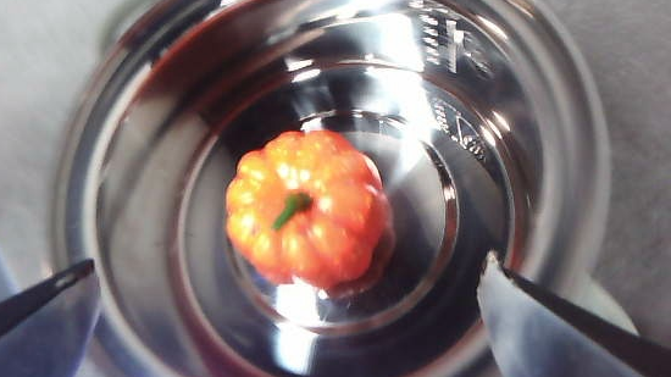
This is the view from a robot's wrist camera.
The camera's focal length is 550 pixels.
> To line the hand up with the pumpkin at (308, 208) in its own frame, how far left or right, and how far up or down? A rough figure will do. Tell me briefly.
Go 1 cm to the right and 4 cm down.
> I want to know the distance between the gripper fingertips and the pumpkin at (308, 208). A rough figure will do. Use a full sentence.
Measured at the fingertips, my distance to the pumpkin at (308, 208) is 12 cm.
